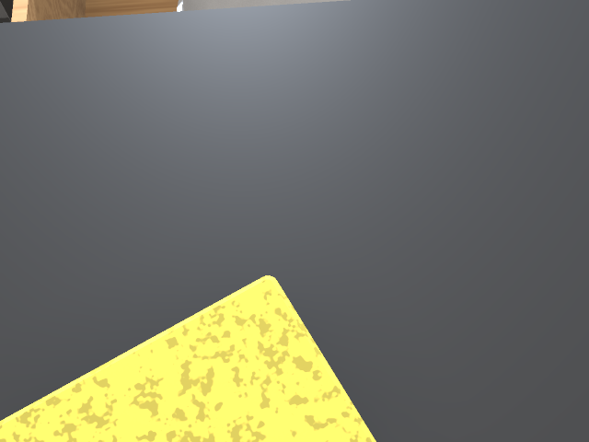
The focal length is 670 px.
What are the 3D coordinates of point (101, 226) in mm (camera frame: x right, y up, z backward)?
(-75, -2, -258)

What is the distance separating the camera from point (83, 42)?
29.4cm

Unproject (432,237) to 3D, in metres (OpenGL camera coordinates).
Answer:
(0.053, -0.006, -0.260)

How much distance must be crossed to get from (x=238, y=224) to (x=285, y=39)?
9.2cm

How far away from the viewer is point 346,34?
11.78 inches

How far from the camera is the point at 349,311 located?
24.7 centimetres

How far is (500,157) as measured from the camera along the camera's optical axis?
0.902 ft

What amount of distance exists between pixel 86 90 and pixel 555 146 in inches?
7.74

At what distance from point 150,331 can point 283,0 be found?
1.065ft

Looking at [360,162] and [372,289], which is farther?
[360,162]

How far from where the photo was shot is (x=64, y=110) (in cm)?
27.9

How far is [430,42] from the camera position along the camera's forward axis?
0.30 metres

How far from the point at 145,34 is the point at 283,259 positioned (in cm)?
12.3

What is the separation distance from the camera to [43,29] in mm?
297

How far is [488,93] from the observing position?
28.8cm

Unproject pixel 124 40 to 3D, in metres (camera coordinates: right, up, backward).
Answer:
(-0.075, 0.080, -0.295)

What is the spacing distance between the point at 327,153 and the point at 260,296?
0.08 metres

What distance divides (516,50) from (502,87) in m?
0.02

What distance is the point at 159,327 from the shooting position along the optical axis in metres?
0.24
